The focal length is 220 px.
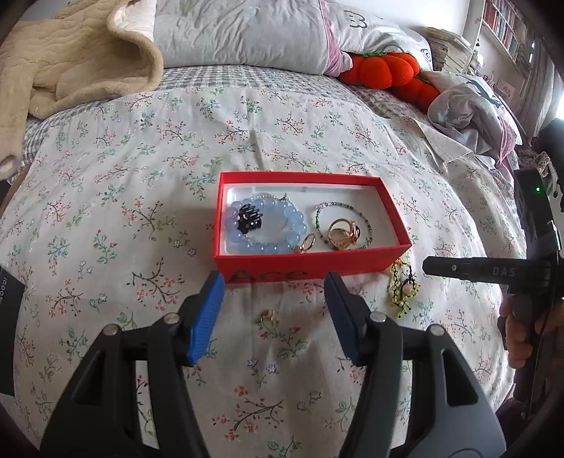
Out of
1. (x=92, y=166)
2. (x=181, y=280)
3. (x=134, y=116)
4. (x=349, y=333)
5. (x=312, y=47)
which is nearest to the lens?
(x=349, y=333)

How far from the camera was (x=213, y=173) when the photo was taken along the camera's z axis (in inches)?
10.76

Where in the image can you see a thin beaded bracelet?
(350,207)

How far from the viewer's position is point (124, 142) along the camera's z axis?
0.320 metres

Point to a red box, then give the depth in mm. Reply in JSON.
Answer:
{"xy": [310, 262], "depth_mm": 173}

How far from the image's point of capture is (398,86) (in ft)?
1.949

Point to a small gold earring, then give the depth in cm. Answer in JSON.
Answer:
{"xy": [266, 316], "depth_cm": 18.2}

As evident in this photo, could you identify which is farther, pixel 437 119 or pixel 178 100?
pixel 437 119

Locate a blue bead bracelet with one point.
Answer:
(282,218)

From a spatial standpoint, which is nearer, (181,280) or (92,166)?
(181,280)

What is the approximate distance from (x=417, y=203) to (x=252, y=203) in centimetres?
27.8

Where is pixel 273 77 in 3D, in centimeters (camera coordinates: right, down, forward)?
(0.2, -40.0, 50.5)

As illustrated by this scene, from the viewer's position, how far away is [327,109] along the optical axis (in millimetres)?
402

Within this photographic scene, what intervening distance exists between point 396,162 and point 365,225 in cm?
26.9

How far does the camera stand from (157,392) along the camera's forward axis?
0.041 metres

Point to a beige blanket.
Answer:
(71, 53)

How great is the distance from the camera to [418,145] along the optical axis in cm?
42.2

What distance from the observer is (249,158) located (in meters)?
0.304

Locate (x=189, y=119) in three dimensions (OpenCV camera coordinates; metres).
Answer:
(-0.152, -0.188, 0.347)

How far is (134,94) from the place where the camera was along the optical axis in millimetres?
311

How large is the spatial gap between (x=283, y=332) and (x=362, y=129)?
1.371 feet

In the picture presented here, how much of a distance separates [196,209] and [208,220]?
19 millimetres
